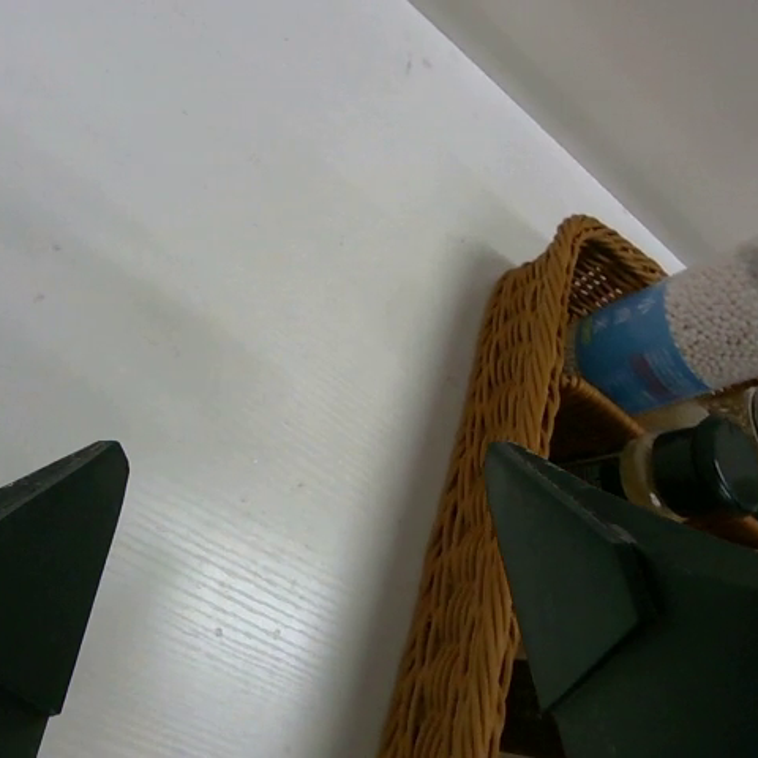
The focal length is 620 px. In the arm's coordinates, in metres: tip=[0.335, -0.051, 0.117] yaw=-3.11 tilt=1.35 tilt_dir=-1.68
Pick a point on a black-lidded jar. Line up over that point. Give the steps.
Black-lidded jar: pixel (692, 472)
Where the gripper would land: (159, 531)
Gap right in the image ~ 0.177 m
Gap up in the image ~ 0.023 m
Image right, in the arm's axes = (cos(yaw), sin(yaw)) = (cos(-3.11), sin(-3.11)) = (-1.000, -0.032)
Image up, in the arm's axes = (-sin(yaw), cos(yaw)) = (0.032, -1.000)
Move = gap right * image right + gap up * image up = 0.177 * (-1.000, -0.032) + 0.023 * (0.032, -1.000) = (-0.176, -0.029) m
Target = tip + move = (0.335, -0.051) + (-0.176, -0.029) = (0.159, -0.080) m
Length of the move = sqrt((-0.176)**2 + (-0.029)**2) = 0.178 m
Lined up already (within 0.02 m)? 0.178 >= 0.02, so no
